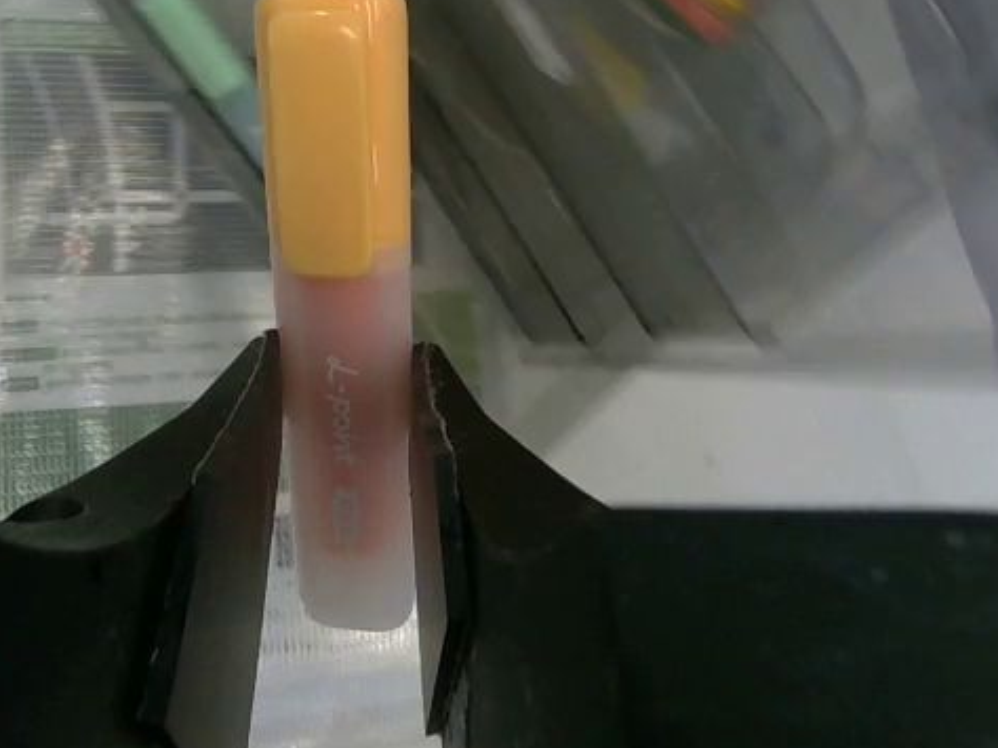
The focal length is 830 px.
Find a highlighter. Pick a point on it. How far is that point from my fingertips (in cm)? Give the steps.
Where the fingertips would meet: at (348, 361), depth ~ 14.9 cm
Highlighter: at (329, 30), depth ~ 11.9 cm
Ahead = object depth - fingertip depth = 11.9 - 14.9 = -3.0 cm
Right of the fingertips ~ -0.1 cm
Down from the fingertips ~ -5.1 cm
Total distance = sqrt(ahead**2 + right**2 + down**2) = sqrt((-3.0)**2 + (-0.1)**2 + (-5.1)**2) = 5.9 cm
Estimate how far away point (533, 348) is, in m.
0.36
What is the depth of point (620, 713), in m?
0.03
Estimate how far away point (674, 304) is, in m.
0.23
